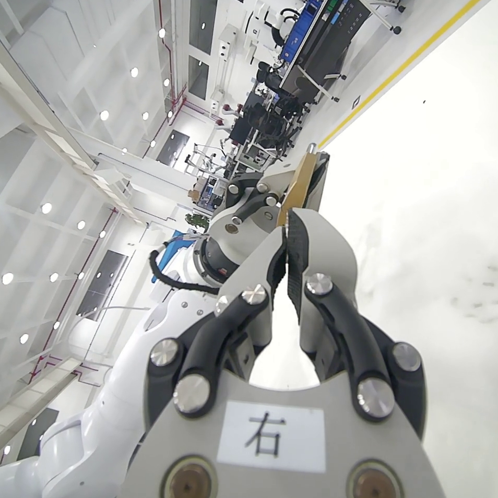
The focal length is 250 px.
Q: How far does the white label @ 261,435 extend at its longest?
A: It measures roughly 0.9 inches.
